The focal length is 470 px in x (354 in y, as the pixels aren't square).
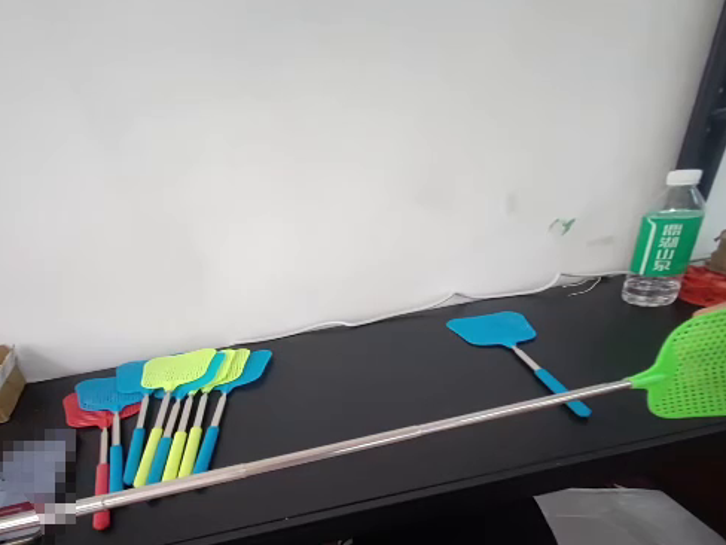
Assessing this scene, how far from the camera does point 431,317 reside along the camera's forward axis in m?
0.77

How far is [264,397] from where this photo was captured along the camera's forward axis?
1.800 ft

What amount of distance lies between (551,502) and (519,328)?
854 millimetres

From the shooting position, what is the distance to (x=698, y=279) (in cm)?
70.2

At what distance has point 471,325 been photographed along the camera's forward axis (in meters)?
0.69

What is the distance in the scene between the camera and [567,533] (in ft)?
3.39

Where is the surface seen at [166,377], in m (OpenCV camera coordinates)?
(-0.263, 0.186, 0.584)

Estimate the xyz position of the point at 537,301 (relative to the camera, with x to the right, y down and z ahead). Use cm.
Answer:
(27.6, 7.0, 80.5)

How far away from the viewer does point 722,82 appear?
72.6 cm

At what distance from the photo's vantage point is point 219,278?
2.209 feet

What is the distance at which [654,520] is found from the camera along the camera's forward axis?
103.6 cm

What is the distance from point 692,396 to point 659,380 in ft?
0.10

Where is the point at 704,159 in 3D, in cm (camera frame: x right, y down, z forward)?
(46.6, -19.5, 76.9)

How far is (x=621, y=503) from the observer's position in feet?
3.61

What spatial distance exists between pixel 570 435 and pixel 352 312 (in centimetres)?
38.6
